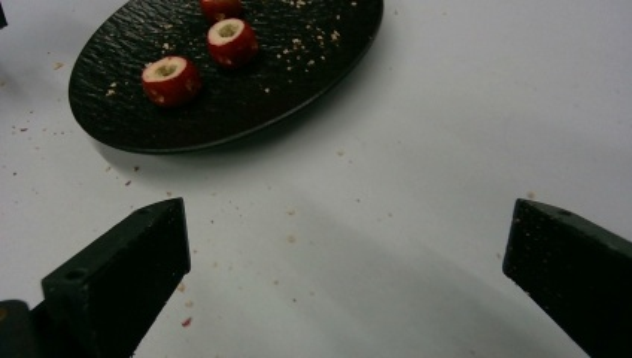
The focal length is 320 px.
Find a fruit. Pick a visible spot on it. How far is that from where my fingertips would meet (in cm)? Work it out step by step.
Where the fingertips would meet: at (340, 197), depth ~ 11.2 cm
Fruit: at (172, 79), depth ~ 17.6 cm
Forward = object depth - fingertip depth = 17.6 - 11.2 = 6.4 cm
Right of the fingertips ~ -8.7 cm
Down from the fingertips ~ -6.0 cm
Straight-line distance = sqrt(forward**2 + right**2 + down**2) = sqrt(6.4**2 + (-8.7)**2 + (-6.0)**2) = 12.4 cm
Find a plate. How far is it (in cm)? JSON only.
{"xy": [224, 112], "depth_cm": 17.8}
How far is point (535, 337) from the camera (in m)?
0.108
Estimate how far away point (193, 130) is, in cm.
16.9
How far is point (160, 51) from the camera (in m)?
0.231
